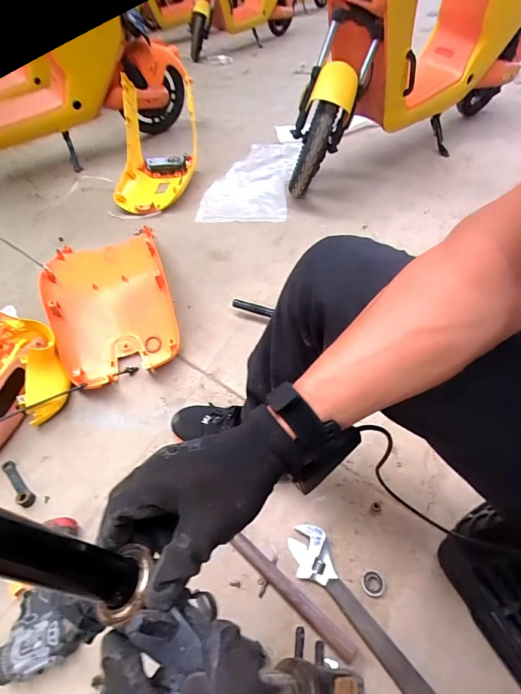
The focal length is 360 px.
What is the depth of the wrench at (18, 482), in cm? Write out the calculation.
Edges: (3, 463), (30, 506)
True span parallel to the image plane ≈ 10.2 cm
Span in pixels = √((30 - 3)² + (506 - 463)²) = 51 px
Depth = focal length × true span / span in pixels = 360 × 10.2 / 51 = 72.0 cm
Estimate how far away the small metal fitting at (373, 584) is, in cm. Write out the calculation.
Edges: (373, 570), (373, 598)
True span parallel to the image plane ≈ 4.4 cm
Span in pixels = 598 - 570 = 28 px
Depth = focal length × true span / span in pixels = 360 × 4.4 / 28 = 56.6 cm
